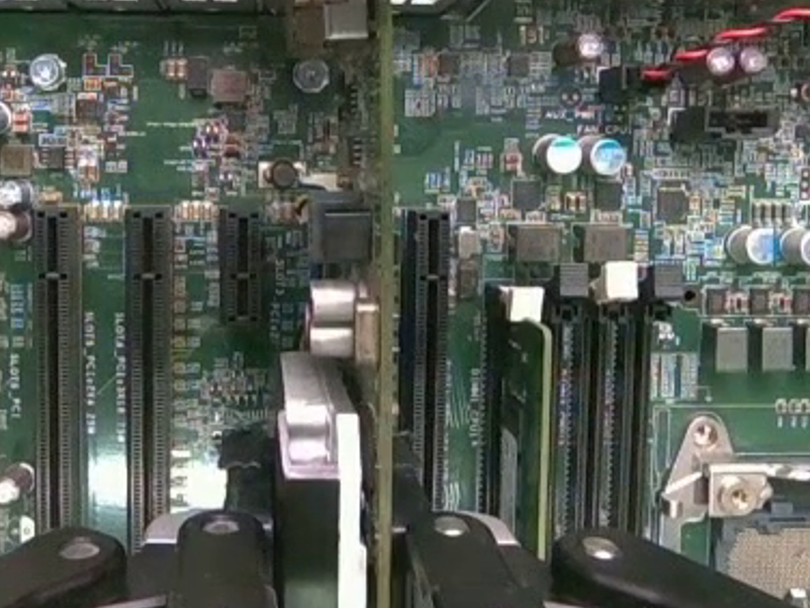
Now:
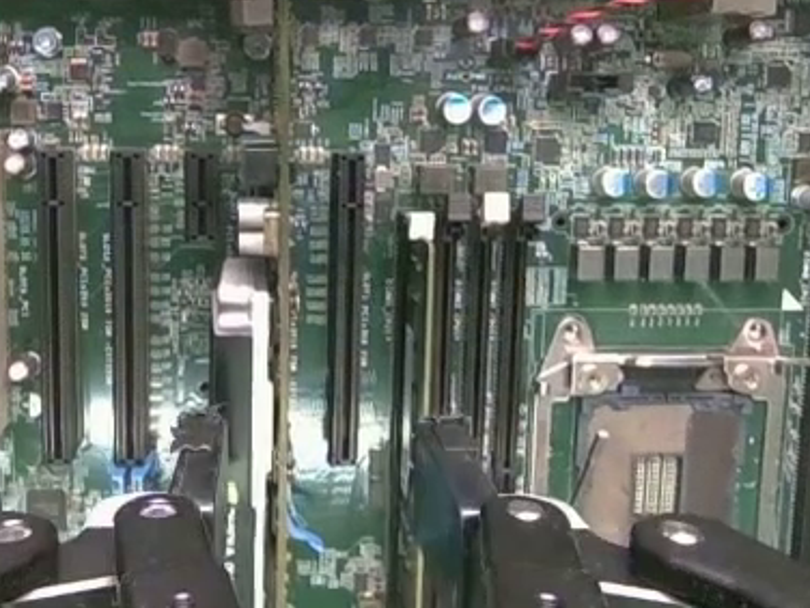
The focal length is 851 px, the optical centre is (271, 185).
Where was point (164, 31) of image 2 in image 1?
[194, 58]
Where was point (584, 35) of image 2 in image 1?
[724, 61]
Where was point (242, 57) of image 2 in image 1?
[291, 90]
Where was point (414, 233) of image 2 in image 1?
[517, 314]
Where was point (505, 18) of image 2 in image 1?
[618, 42]
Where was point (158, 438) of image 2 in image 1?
hidden
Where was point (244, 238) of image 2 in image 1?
[319, 332]
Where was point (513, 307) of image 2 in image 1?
[635, 404]
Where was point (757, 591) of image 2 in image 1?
on the gripper
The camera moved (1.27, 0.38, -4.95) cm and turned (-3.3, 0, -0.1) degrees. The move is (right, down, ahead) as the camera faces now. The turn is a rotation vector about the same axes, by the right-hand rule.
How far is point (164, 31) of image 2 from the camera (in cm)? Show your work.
Same point in image 1: (194, 58)
Lens distortion: small
Corrected for the turn = (194, 58) rotated by (3.3, 0, 0.1) degrees = (193, 7)
Disparity in x = 193 − 164 = 29 px
Pixels from centre = 193 − 271 = -78 px
Depth = (focal length × move right − pixels from centre × move ahead) ÷ disparity = (851 × 1.27 − (-78) × (-4.95)) ÷ 29 = (1080.77 − 386.1) ÷ 29 = 694.67 ÷ 29 = 24.0 cm
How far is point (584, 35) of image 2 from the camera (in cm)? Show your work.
Same point in image 1: (724, 61)
Lens distortion: small
Corrected for the turn = (724, 61) rotated by (3.3, 0, 0.1) degrees = (729, 11)
Disparity in x = 729 − 584 = 145 px
Pixels from centre = 729 − 271 = 458 px
Depth = (focal length × move right − pixels from centre × move ahead) ÷ disparity = (851 × 1.27 − 458 × (-4.95)) ÷ 145 = (1080.77 − (-2267.1)) ÷ 145 = 3347.87 ÷ 145 = 23.1 cm
